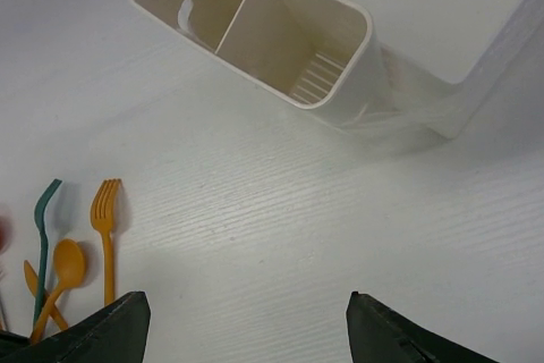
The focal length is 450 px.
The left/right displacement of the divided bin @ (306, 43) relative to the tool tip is 1.4 inches to the right.
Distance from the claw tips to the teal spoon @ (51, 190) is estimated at 12.6 inches.
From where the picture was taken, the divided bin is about 10.3 inches away.
